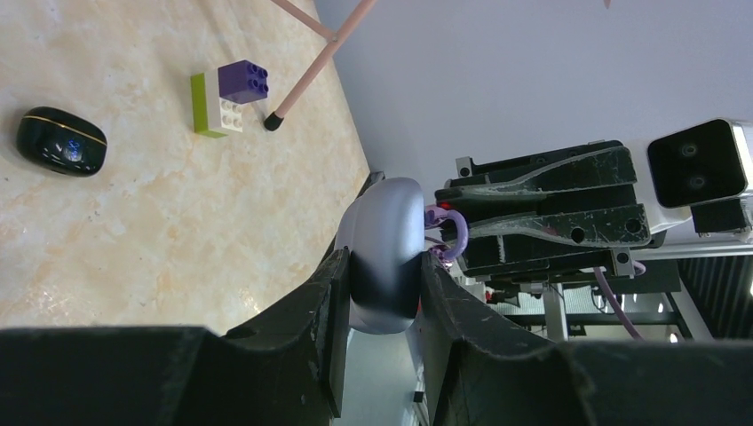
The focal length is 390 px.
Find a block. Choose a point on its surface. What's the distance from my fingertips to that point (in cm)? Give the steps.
Where the fingertips would meet: at (382, 263), depth: about 14.9 cm
Block: at (241, 75), depth: about 39.3 cm
Forward = object depth - fingertip depth = 39.3 - 14.9 = 24.4 cm
Right of the fingertips: about -14.5 cm
Down from the fingertips: about -16.1 cm
Straight-line distance = sqrt(forward^2 + right^2 + down^2) = sqrt(24.4^2 + (-14.5)^2 + (-16.1)^2) = 32.6 cm
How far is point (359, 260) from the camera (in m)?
0.14
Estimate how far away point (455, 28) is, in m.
0.73
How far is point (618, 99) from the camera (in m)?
0.73
